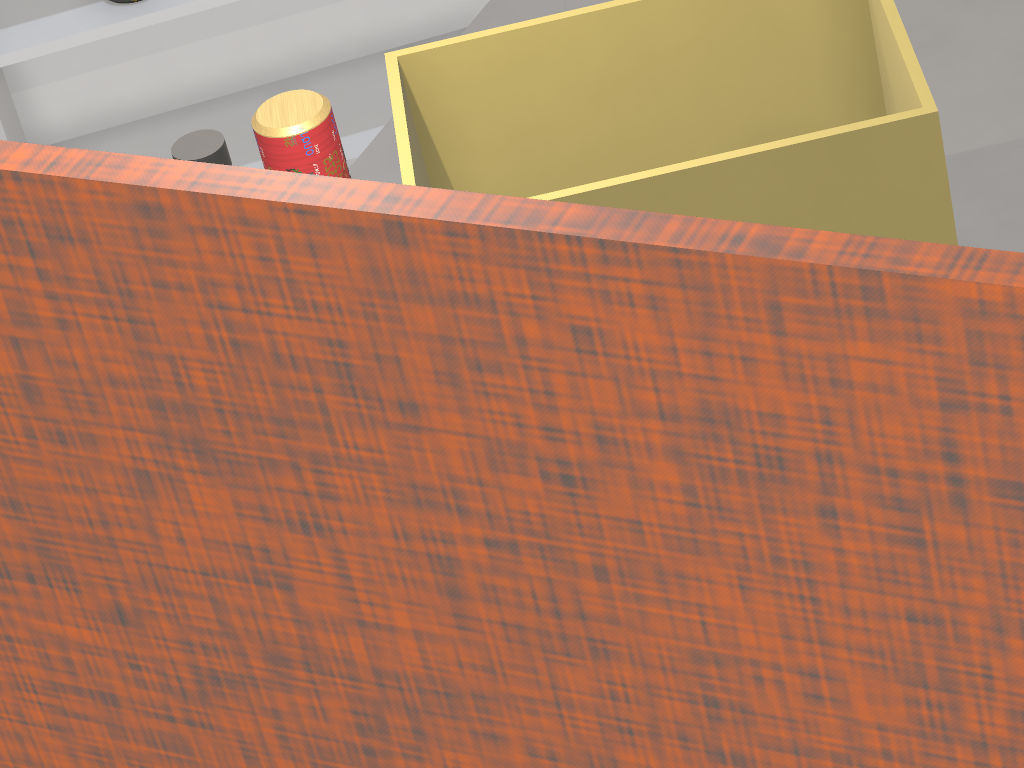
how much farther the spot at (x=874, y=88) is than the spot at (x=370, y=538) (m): 0.60
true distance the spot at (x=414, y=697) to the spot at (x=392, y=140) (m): 0.90
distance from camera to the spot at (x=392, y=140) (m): 2.32
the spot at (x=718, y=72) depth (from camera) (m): 2.00
